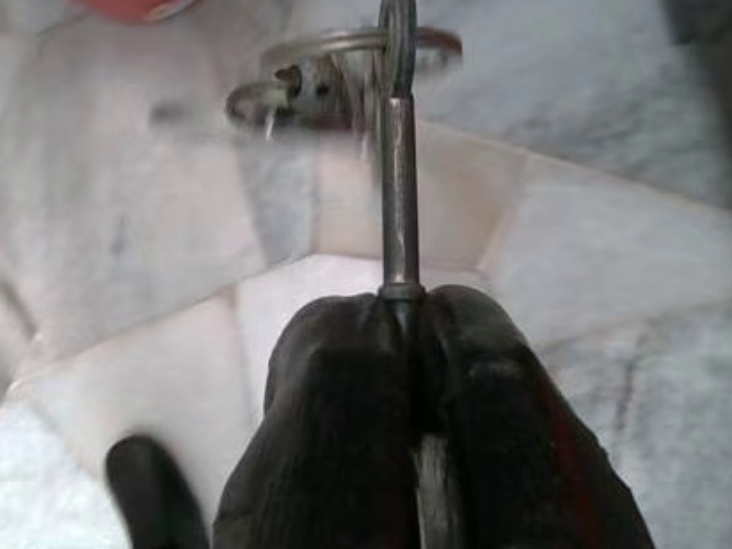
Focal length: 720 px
(1) What distance separates the spot at (523, 306) from the camera?
A. 1.17 meters
B. 0.66 meters
C. 2.07 meters
Solution: B
(2) Tell me the distance between the camera and the spot at (706, 262).
A. 0.32 meters
B. 1.28 meters
C. 0.64 meters
Solution: C
(3) How far is the spot at (471, 167) from where the picture was taken?
A. 0.32 meters
B. 0.15 meters
C. 0.67 meters
D. 0.07 meters
Solution: C
(4) What's the depth to the spot at (587, 23)?
A. 0.36 meters
B. 0.67 meters
C. 0.19 meters
Solution: B
